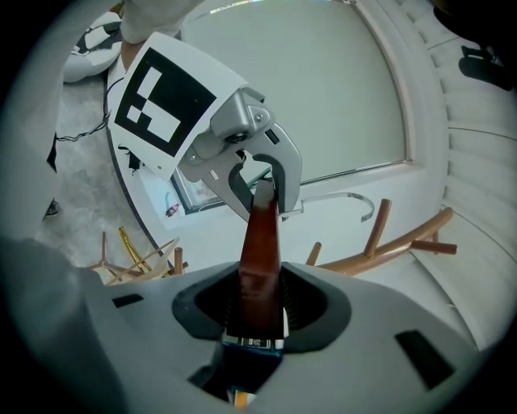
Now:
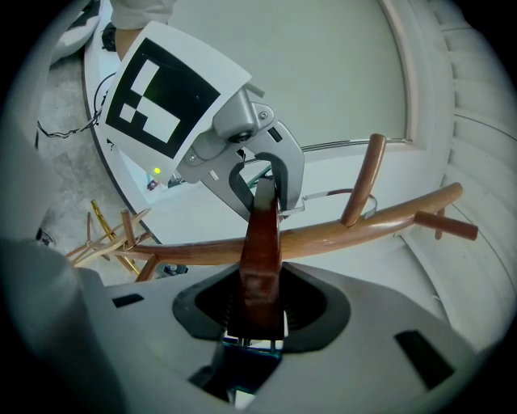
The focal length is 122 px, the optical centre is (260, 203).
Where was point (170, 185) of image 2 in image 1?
[187, 212]
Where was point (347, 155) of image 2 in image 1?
[355, 185]
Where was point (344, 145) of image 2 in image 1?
[351, 173]
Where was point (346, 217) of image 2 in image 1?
[367, 250]
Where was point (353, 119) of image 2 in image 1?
[357, 149]
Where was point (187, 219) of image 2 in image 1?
[204, 246]
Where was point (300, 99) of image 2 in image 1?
[311, 136]
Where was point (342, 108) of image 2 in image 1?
[347, 141]
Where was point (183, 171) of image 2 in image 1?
moved
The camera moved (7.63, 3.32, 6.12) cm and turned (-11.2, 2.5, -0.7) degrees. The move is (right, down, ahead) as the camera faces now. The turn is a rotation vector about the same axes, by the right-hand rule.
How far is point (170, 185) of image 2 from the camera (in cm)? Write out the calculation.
In image 1: (187, 212)
Lens distortion: too large to triangulate
Estimated depth ≈ 91.3 cm
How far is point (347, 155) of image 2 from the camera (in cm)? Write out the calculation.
In image 1: (355, 185)
Lens distortion: too large to triangulate
Estimated depth ≈ 55.7 cm
